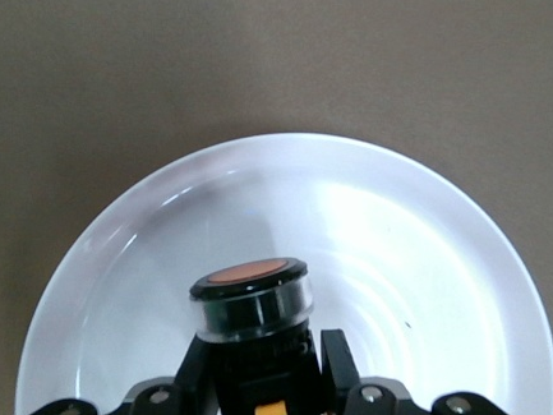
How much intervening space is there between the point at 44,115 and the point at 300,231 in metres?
0.10

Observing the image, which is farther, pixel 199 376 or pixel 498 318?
pixel 498 318

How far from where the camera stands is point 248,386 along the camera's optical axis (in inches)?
5.09

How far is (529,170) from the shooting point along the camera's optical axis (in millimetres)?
188

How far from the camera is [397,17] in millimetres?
183

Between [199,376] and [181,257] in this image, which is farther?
[181,257]

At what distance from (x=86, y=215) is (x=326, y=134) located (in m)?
0.09

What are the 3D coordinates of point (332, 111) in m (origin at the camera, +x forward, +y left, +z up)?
(0.185, -0.021, 0.036)

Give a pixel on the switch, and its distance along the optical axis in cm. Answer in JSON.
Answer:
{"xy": [253, 298], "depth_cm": 12.7}

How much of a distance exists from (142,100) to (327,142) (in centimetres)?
7.0

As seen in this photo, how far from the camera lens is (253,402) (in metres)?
0.13

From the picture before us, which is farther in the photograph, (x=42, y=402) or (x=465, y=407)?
(x=42, y=402)

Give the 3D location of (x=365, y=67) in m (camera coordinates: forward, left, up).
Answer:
(0.184, -0.034, 0.054)

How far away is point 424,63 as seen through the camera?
18.5 centimetres

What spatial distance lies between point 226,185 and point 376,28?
0.08 meters

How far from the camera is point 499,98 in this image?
0.610 ft

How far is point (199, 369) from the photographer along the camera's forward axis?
0.14 m

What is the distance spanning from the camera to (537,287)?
0.19 m
